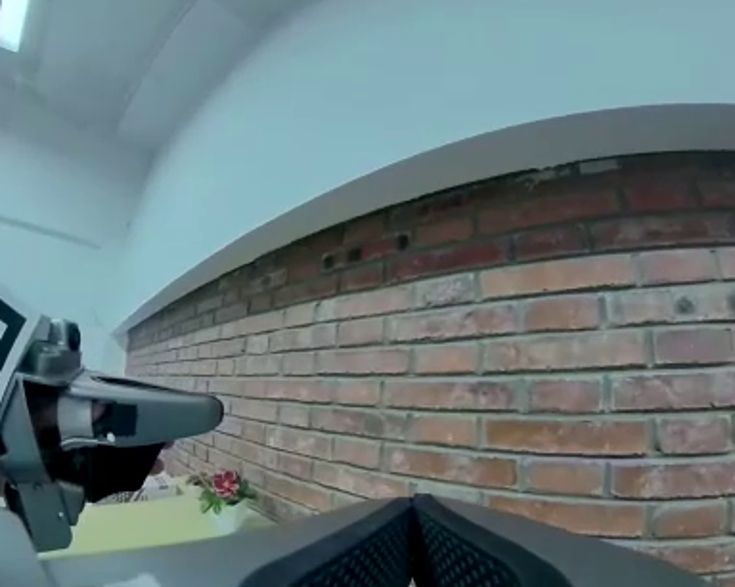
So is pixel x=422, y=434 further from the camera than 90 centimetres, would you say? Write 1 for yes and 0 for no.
0
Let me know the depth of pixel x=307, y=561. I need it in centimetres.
That's 5.3 centimetres.
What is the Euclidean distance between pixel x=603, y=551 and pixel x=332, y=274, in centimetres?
65.3 centimetres or so.
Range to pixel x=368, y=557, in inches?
Its depth is about 2.5 inches.
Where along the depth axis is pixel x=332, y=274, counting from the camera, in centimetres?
Around 66.9 centimetres.
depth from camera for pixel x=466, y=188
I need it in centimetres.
Depth: 52.0 centimetres.
